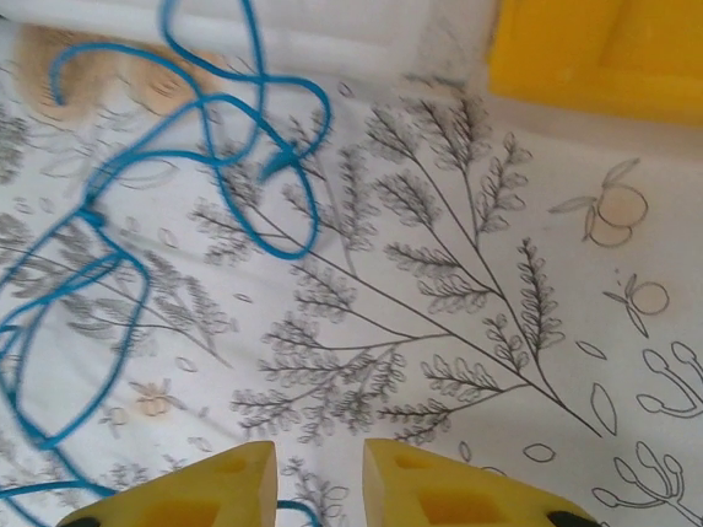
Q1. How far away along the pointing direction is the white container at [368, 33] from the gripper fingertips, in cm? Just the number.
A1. 2.3

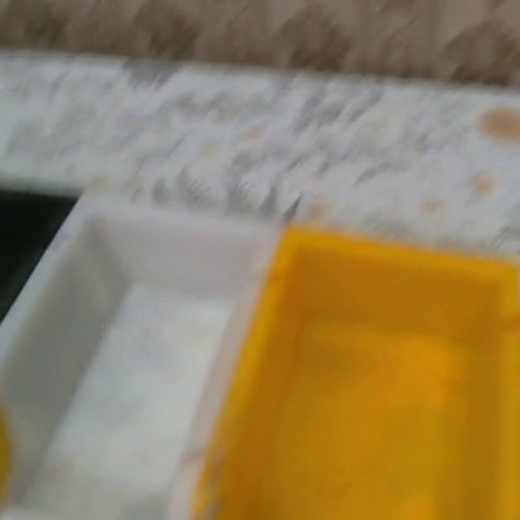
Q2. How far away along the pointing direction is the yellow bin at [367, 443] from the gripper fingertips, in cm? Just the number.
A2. 15.8

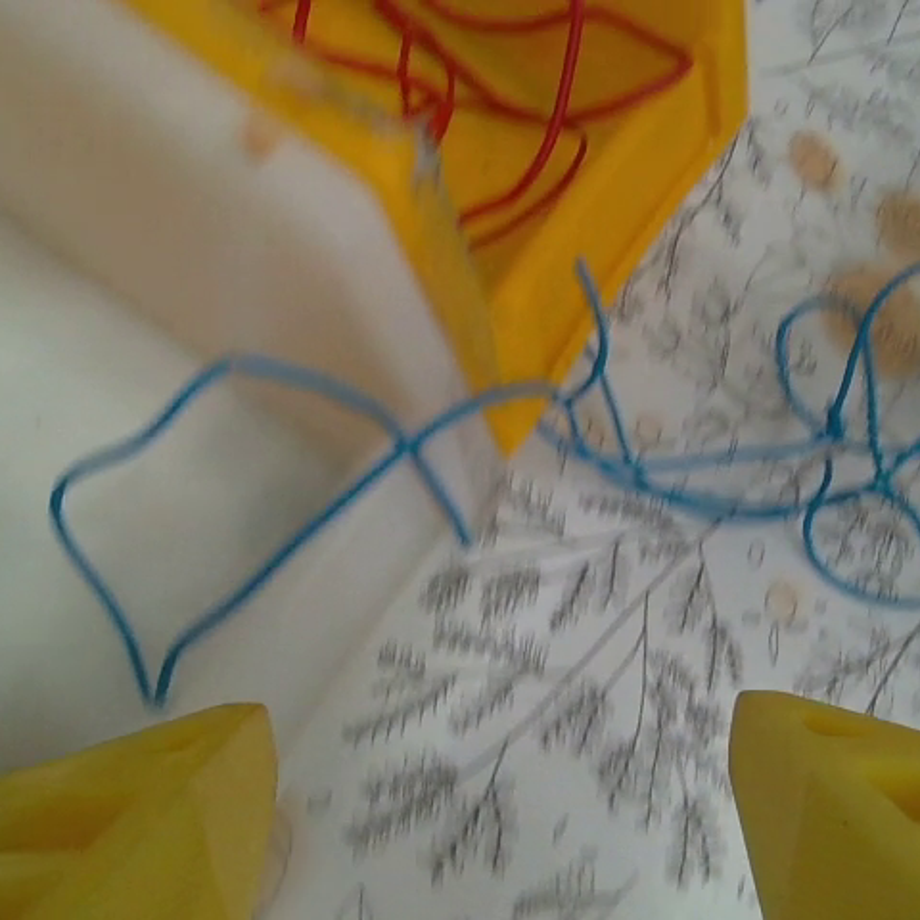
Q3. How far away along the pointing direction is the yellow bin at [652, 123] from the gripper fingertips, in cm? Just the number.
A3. 11.0

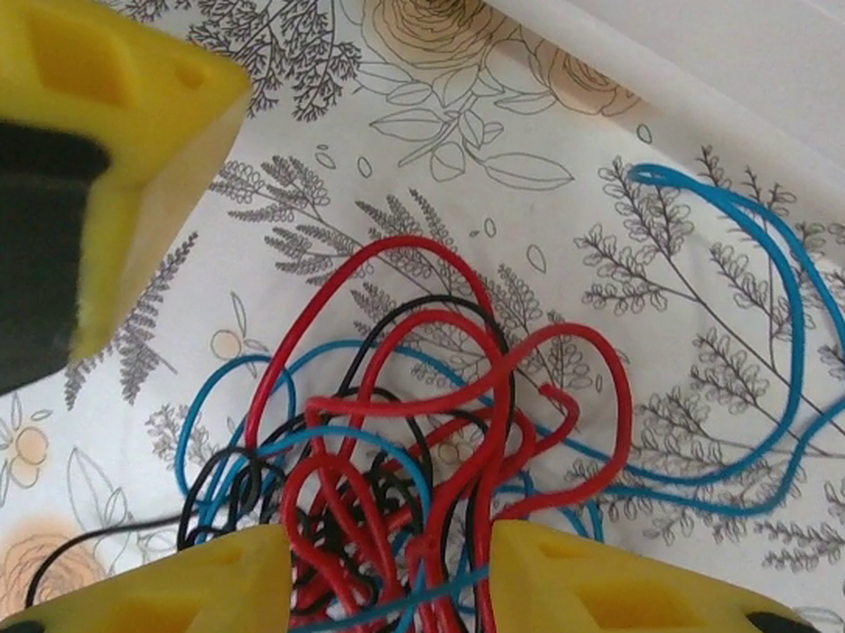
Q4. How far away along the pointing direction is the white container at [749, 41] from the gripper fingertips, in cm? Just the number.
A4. 3.8

